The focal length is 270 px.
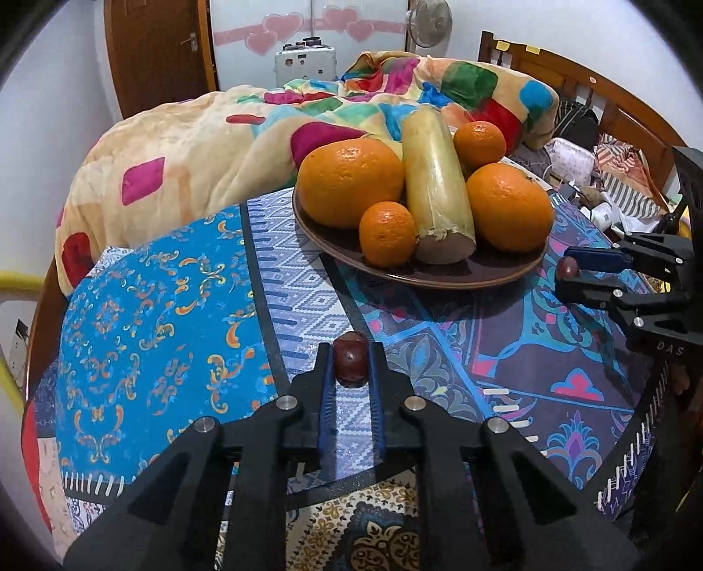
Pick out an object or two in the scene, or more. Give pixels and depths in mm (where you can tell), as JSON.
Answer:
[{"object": "door", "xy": [158, 48]}, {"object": "colourful blanket", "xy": [220, 145], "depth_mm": 363}, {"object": "brown plate", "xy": [440, 277], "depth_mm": 135}, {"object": "dark red jujube", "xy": [350, 365], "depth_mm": 116}]

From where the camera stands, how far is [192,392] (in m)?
0.112

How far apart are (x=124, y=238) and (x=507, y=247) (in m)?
0.503

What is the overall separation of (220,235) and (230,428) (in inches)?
6.39

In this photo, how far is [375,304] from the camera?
5.73 inches

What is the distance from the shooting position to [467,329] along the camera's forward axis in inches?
5.22

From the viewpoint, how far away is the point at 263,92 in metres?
0.665

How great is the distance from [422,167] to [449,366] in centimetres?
10.8

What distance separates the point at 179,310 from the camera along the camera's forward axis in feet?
0.469

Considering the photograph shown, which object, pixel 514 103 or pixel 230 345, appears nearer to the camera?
pixel 230 345

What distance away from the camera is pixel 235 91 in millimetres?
635

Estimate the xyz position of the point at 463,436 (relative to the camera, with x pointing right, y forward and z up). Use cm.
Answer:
(3.1, 6.3, -4.3)

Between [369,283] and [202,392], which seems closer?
[202,392]

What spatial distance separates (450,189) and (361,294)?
7.5cm

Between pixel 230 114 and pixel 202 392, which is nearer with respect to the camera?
pixel 202 392

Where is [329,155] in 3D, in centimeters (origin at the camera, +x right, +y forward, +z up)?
(-1.3, 13.8, 7.1)

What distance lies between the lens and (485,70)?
0.454 metres

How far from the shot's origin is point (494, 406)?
0.346 ft
